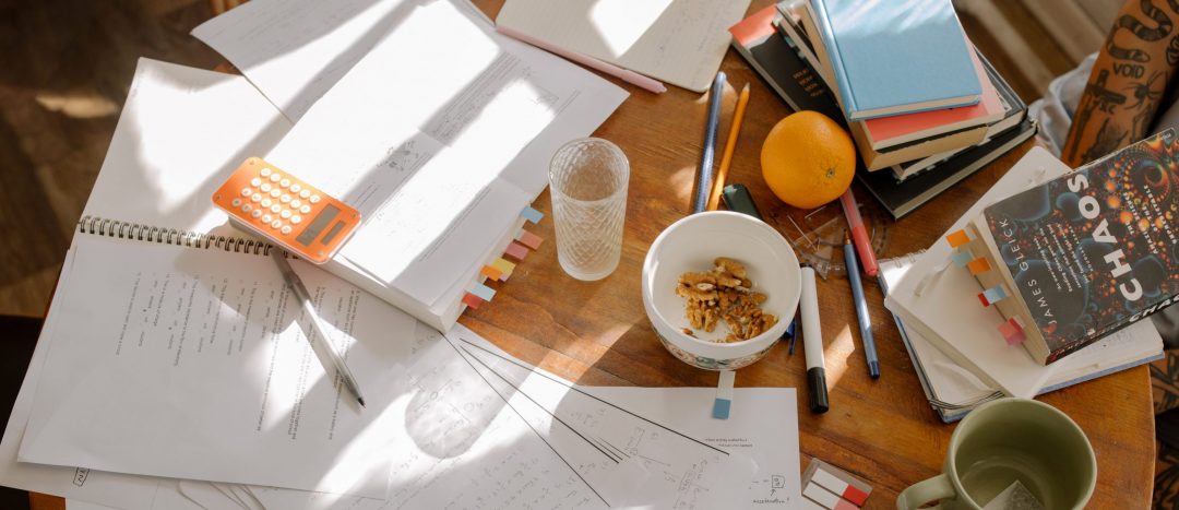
Query: Tell me how far into the scene the white ceramic bowl sits, measured from the camera. In centimeters, please.
Result: The camera is 99.7 cm from the white ceramic bowl.
Query: What is the longest measurement of the metal pen on notebook seen at [316, 327] in centimeters?
Result: About 13.9 cm, I think.
Query: How wide should I open the fingers to get around the blue pen seen at [860, 307] in centimeters?
Result: Just about 0.8 cm.
Query: Tell me the distance between the white ceramic bowl seen at [698, 258] and the notebook cover seen at [939, 173]. In centimeters, please.
Result: Estimated: 22.8 cm.
Query: What's the distance to the notebook cover seen at [939, 173] from the camera position in centimeters?
Result: Its depth is about 106.8 cm.
